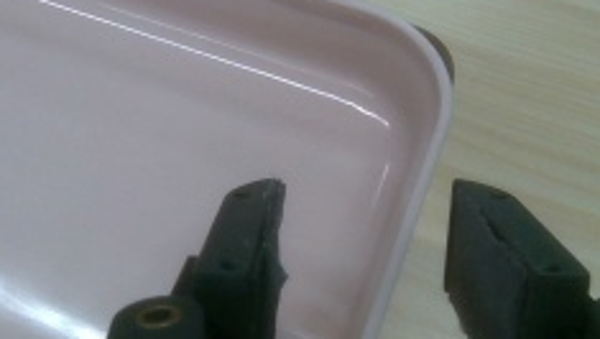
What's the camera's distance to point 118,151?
It's 21.9 cm away.
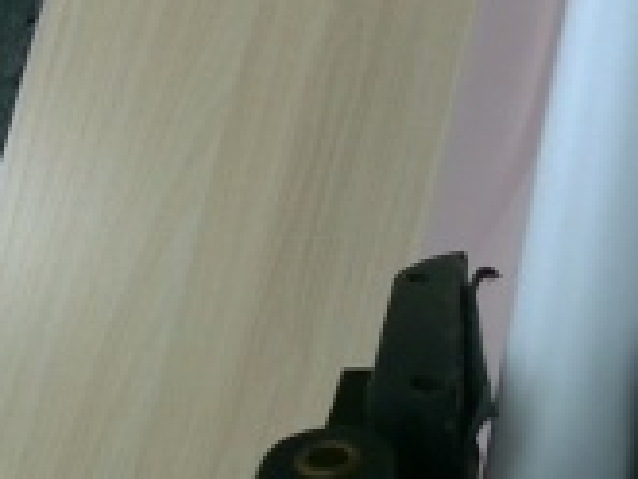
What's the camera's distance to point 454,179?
It's 33.1 cm away.
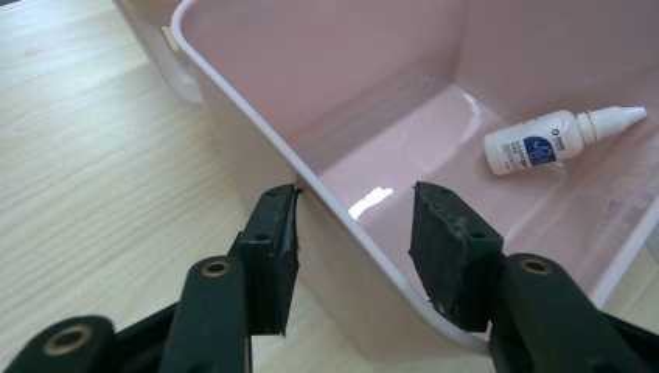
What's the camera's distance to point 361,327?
It's 13.6 cm away.
